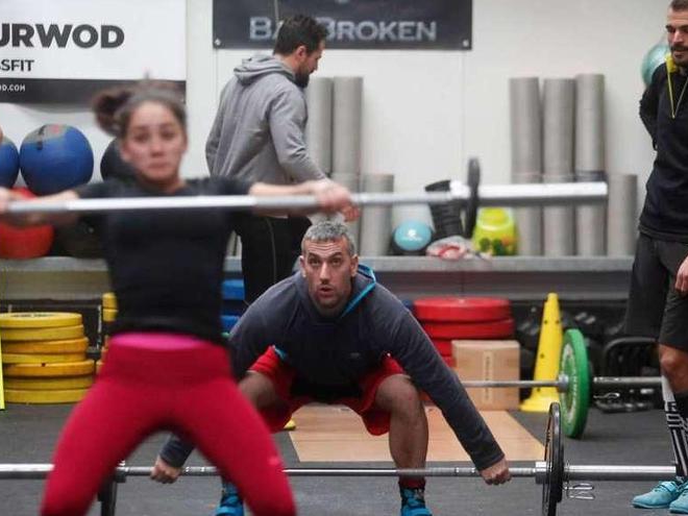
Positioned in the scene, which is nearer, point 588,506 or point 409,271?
point 588,506

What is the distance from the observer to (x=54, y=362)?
42.2ft

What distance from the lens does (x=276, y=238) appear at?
10.2 metres

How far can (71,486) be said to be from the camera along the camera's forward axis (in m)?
5.58

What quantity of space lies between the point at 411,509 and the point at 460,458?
2606 millimetres

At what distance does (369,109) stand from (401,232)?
73cm

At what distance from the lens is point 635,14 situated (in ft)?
46.6

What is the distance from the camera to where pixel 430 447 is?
1096 centimetres

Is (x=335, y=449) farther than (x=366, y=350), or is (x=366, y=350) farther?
(x=335, y=449)

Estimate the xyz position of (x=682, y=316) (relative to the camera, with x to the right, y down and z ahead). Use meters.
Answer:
(0.99, 0.17, 8.35)

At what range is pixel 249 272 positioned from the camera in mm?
10270

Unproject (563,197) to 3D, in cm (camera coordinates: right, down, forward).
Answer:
(46, -13, 595)

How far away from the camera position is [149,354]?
5.68 metres

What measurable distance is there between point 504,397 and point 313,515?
4.19m

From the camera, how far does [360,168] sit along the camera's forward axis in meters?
14.1

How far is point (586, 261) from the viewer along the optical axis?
44.9ft

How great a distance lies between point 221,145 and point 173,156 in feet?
14.6

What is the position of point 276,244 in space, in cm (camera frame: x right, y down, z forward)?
(-24, -5, 1018)

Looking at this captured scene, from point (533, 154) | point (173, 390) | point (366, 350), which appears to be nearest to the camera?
point (173, 390)

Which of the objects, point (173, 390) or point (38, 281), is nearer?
point (173, 390)

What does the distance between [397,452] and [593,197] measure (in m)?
2.27

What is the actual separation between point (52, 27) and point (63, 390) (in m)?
1.89

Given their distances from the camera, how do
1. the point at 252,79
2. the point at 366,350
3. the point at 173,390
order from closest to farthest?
the point at 173,390 → the point at 366,350 → the point at 252,79
